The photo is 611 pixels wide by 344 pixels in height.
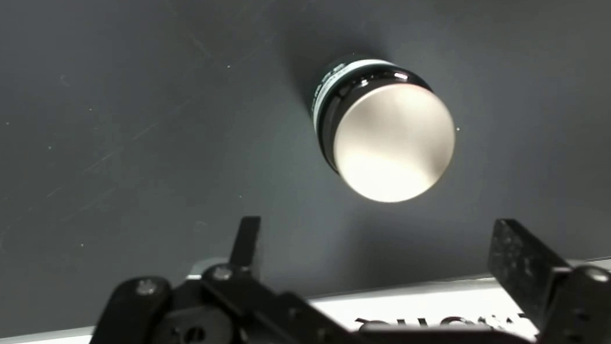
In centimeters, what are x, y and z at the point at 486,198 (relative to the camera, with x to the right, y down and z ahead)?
(13.9, 2.1, 32.9)

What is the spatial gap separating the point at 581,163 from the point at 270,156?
233 millimetres

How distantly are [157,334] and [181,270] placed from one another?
257mm

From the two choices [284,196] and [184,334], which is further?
[284,196]

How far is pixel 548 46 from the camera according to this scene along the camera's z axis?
0.29 metres

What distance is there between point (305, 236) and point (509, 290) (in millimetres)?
201

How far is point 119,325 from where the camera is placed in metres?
0.09

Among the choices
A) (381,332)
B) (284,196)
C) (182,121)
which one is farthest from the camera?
(284,196)

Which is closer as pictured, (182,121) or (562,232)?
(182,121)

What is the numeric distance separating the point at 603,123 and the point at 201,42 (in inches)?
11.44

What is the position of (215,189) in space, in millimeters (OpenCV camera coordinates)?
(-68, 13, 316)

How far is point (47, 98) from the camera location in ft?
0.94

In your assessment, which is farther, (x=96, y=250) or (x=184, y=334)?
(x=96, y=250)

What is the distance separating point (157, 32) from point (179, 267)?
178mm

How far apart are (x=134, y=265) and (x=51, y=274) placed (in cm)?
6.7

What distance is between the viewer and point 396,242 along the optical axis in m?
0.34

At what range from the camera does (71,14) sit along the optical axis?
27.1cm

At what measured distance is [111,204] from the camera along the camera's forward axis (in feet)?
1.04

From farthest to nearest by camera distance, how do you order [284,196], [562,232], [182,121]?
[562,232] > [284,196] > [182,121]

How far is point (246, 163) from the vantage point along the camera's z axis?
311mm

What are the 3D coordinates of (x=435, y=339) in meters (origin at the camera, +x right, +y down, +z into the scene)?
(0.028, 0.037, 0.092)

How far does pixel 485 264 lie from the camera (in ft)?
1.15

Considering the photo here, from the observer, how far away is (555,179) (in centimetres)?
32.7
